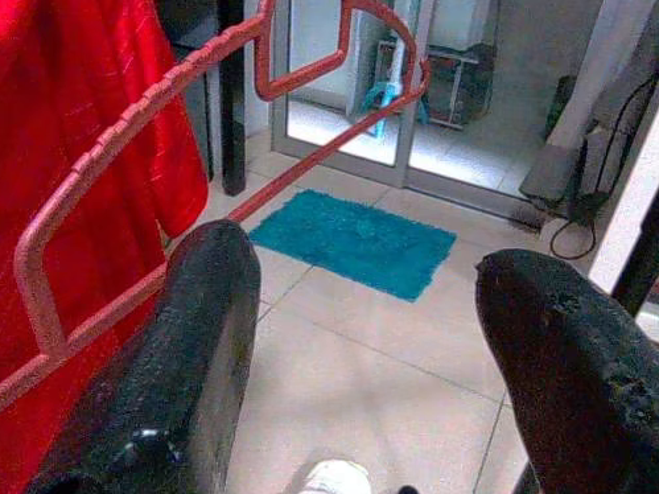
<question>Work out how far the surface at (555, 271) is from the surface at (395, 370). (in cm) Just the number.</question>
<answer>102.9</answer>
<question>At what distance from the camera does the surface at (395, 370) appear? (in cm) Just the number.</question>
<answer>107.8</answer>
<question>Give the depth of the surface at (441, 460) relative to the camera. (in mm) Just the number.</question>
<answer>924</answer>
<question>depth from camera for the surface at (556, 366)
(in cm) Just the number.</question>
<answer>7.3</answer>
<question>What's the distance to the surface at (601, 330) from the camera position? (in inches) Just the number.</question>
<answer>2.7</answer>
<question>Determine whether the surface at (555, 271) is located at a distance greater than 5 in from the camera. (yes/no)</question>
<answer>no</answer>
